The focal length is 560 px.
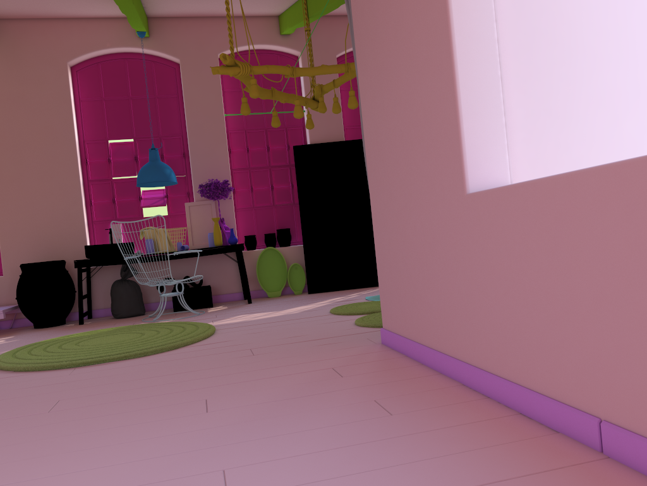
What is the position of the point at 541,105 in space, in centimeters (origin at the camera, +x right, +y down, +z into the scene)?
(107, -71, 275)

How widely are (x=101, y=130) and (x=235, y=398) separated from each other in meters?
6.25

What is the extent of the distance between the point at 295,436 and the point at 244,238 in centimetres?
618

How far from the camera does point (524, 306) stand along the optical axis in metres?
2.20

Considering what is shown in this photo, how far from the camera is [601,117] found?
282 cm

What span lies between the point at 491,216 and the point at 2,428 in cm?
258

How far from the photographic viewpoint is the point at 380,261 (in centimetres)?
386

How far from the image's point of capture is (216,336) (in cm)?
503

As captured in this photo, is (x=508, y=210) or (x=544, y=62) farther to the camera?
(x=544, y=62)

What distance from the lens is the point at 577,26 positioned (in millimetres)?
2792

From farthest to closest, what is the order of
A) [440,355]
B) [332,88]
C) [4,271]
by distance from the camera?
[4,271]
[332,88]
[440,355]

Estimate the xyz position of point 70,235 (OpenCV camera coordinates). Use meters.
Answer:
(-3.47, -0.19, 7.69)

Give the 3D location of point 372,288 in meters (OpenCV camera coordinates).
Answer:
(0.70, 0.55, 7.96)

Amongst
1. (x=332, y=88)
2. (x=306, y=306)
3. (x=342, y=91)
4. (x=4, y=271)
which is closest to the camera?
(x=332, y=88)

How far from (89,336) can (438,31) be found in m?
4.44

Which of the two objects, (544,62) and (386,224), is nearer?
(544,62)

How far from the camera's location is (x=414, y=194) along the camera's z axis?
124 inches

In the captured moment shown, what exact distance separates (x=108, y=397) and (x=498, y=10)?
9.62ft

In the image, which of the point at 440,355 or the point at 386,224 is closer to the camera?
the point at 440,355

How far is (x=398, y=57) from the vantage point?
318 centimetres

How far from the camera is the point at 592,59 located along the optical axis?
2.81 metres

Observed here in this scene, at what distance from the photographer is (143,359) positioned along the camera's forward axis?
4287mm

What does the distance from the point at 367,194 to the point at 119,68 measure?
4.01 meters
